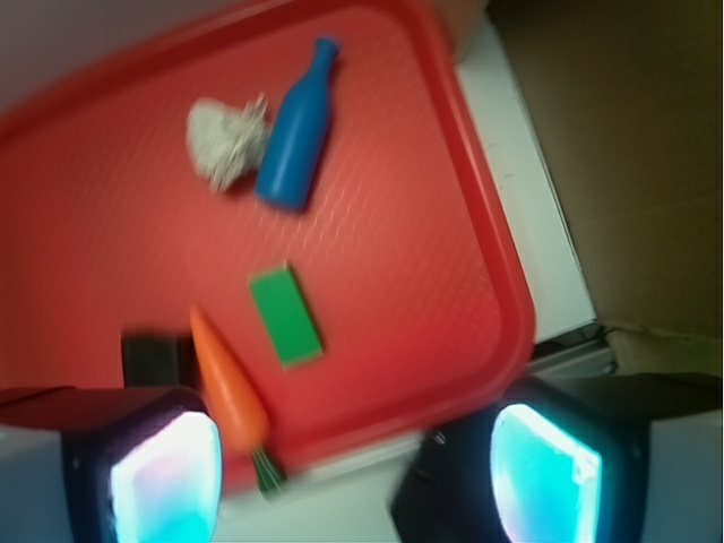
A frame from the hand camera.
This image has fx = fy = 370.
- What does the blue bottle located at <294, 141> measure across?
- 34 mm.
